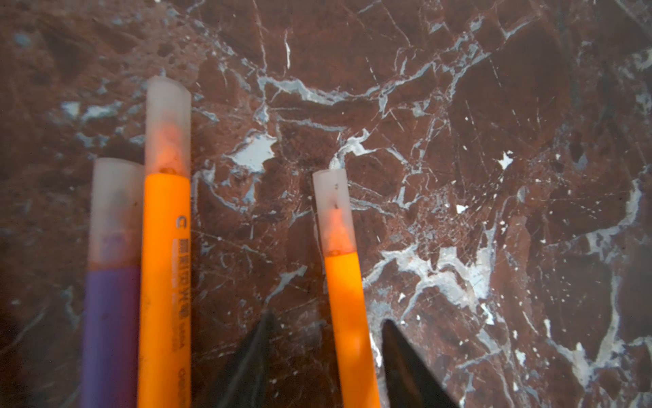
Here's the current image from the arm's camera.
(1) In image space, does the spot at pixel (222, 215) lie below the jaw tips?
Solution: No.
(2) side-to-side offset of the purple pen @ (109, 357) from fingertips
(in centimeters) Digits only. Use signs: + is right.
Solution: -6.9
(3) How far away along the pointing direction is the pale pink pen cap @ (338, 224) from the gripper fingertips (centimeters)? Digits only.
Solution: 2.3
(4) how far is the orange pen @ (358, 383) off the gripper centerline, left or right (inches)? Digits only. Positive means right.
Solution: 0.5
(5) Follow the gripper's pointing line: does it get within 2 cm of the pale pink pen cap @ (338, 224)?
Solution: No.
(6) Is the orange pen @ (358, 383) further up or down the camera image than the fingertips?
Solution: Down.
